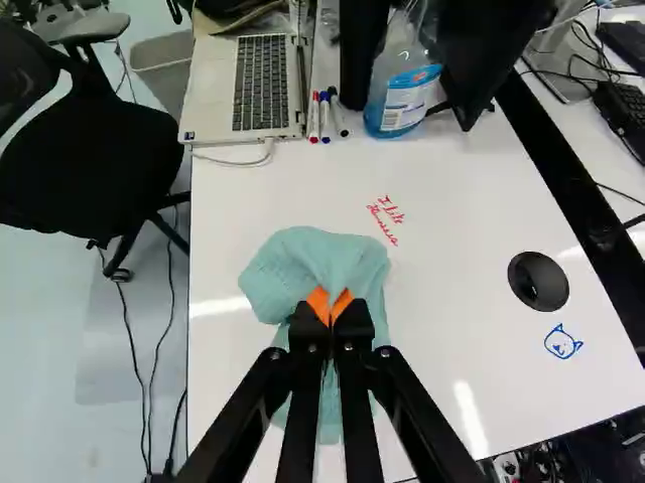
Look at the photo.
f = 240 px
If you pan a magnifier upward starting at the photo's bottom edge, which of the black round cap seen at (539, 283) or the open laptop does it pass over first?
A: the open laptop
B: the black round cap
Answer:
B
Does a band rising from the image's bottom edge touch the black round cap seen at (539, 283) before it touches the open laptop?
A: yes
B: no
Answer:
A
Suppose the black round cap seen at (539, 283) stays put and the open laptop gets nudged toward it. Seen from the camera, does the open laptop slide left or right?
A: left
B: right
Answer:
B
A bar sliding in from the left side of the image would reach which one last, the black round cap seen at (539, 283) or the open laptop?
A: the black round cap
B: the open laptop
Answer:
A
